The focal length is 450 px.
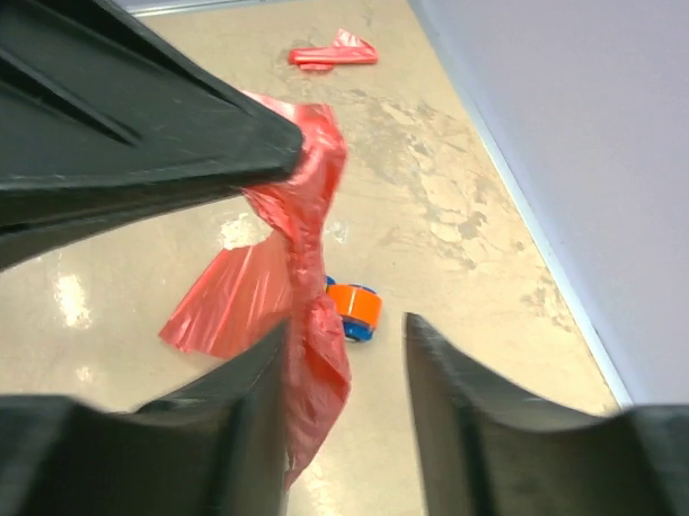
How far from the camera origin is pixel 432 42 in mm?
674

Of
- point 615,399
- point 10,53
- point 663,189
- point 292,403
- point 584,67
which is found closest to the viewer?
point 10,53

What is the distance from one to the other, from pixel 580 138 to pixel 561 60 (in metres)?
0.09

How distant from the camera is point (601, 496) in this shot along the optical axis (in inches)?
1.38

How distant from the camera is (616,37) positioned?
45.2cm

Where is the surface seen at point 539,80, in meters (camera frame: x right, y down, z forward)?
(0.246, -0.224, 0.555)

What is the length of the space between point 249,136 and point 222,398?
59mm

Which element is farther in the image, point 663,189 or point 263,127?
point 663,189

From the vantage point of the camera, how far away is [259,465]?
0.08m

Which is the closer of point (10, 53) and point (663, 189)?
point (10, 53)

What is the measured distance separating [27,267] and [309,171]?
1.529 ft

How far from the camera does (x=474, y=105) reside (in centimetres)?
64.8

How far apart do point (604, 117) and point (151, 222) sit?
1.700 ft

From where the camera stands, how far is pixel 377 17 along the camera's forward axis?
2.189ft

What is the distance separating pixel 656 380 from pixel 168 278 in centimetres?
58.1

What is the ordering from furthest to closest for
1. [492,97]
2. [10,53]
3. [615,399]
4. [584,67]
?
[492,97], [615,399], [584,67], [10,53]

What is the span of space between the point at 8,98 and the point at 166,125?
0.03 metres

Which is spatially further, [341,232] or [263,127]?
[341,232]

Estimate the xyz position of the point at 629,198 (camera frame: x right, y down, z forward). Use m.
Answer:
(0.321, -0.067, 0.488)

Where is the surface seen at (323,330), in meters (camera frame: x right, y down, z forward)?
(-0.006, 0.021, 0.128)

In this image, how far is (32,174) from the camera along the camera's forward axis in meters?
0.09

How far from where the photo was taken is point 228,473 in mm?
62

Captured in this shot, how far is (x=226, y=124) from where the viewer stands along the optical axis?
104mm
